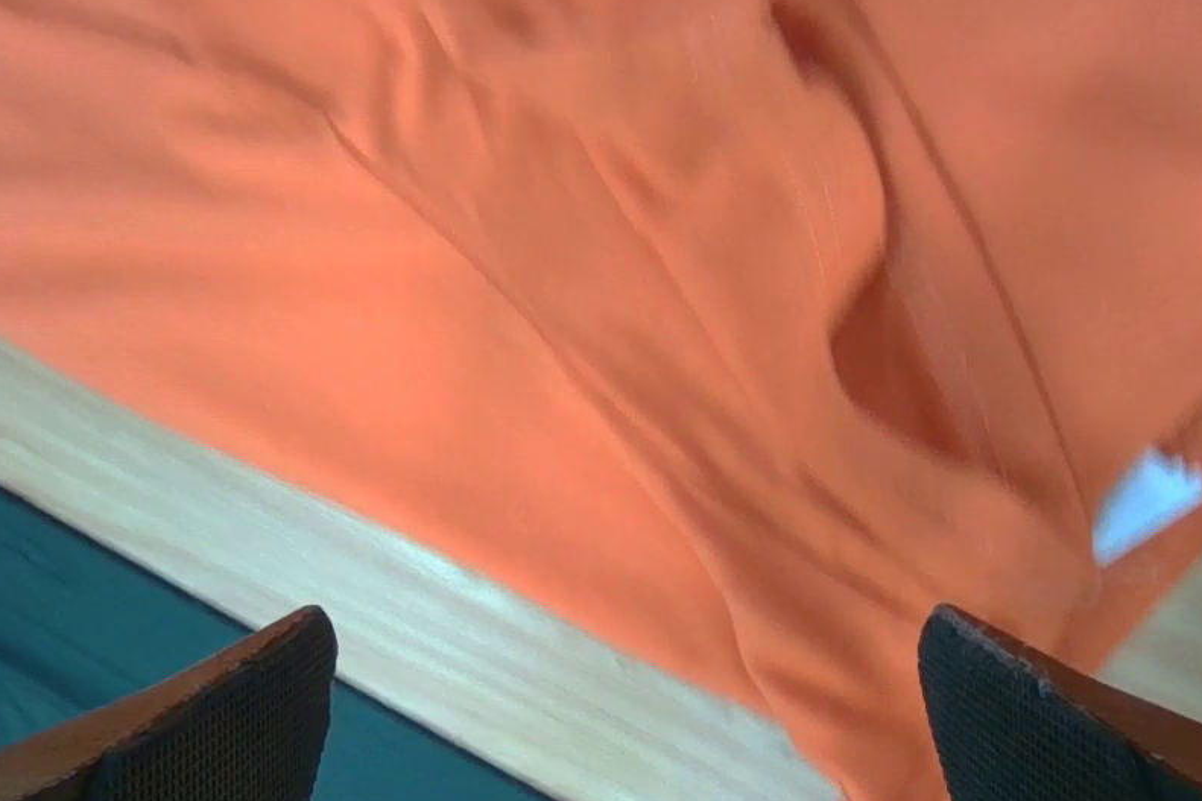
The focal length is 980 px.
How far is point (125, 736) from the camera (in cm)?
9.1
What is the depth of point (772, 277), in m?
0.227
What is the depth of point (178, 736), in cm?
9.7
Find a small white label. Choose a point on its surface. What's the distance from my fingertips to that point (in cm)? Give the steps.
Where the fingertips would meet: pixel (631, 611), depth ≈ 14.9 cm
Small white label: pixel (1149, 502), depth ≈ 21.1 cm
Forward = object depth − fingertip depth = 21.1 − 14.9 = 6.2 cm
Right of the fingertips ≈ 11.2 cm
Down from the fingertips ≈ -1.6 cm
Straight-line distance = √(forward² + right² + down²) = √(6.2² + 11.2² + (-1.6)²) = 12.9 cm
